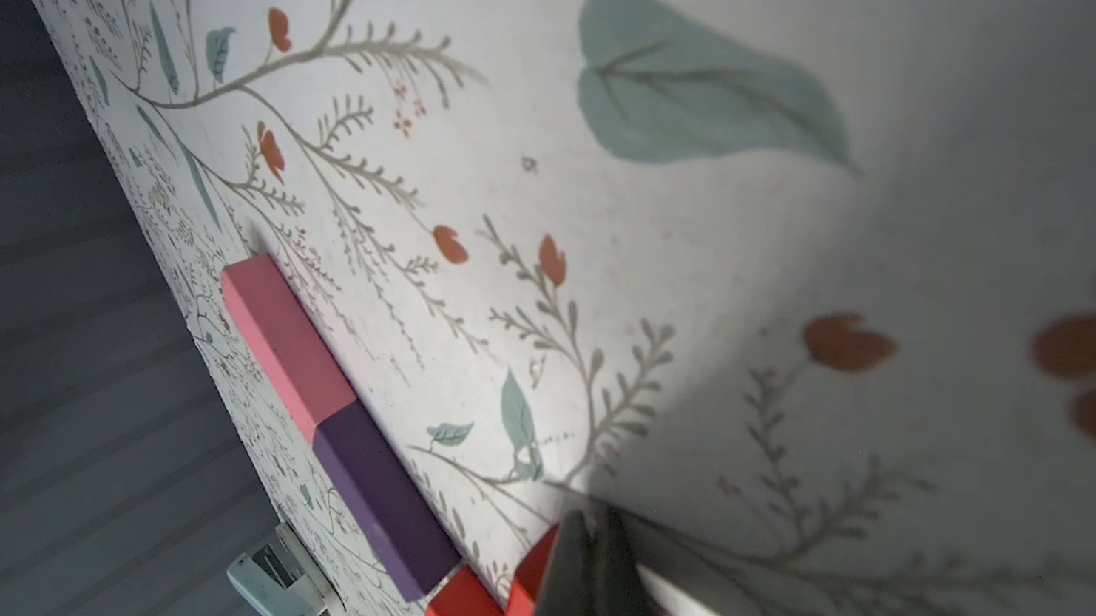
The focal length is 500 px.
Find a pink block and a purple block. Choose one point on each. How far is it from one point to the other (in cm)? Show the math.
Pink block: at (287, 345), depth: about 16.5 cm
Purple block: at (410, 543), depth: about 15.5 cm
Gap in the image plane: about 7.1 cm
Depth gap = 16.5 - 15.5 = 1.0 cm
Distance = sqrt(gap in the image plane^2 + depth gap^2) = sqrt(7.1^2 + 1.0^2) = 7.2 cm
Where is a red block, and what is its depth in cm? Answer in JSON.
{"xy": [464, 613], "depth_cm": 14.9}
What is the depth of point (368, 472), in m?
0.159
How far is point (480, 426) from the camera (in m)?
0.116
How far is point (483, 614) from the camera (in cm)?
15.0
